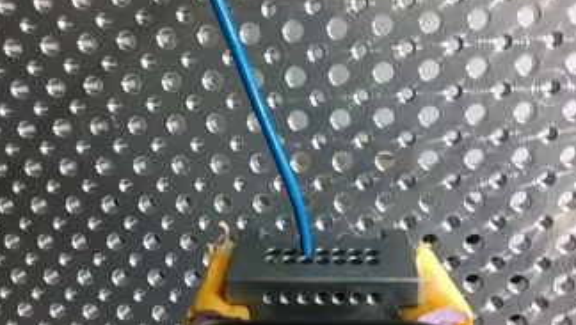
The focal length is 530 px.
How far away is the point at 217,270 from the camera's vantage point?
124 mm

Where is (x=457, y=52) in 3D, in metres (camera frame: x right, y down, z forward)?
(0.073, -0.048, 0.231)

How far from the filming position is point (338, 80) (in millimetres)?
244

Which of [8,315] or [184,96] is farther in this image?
[8,315]

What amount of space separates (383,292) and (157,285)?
197mm

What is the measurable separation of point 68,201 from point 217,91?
0.331ft

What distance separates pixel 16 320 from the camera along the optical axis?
0.304m

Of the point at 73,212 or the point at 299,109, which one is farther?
the point at 73,212

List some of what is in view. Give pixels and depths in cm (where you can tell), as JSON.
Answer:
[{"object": "shiny table", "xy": [511, 142], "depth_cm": 23.4}, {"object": "black connector", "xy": [322, 272], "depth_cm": 11.3}, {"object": "blue cable", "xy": [258, 105]}]

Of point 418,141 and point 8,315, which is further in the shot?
point 8,315

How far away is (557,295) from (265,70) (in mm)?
171

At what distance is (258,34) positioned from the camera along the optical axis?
248 millimetres

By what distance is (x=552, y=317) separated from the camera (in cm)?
24.4

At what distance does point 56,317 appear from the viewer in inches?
11.78

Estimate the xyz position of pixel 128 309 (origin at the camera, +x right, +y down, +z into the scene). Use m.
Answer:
(-0.086, 0.080, 0.292)

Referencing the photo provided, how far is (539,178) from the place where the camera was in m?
0.234

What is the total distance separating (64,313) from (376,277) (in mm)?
243

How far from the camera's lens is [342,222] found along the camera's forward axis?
0.256 meters
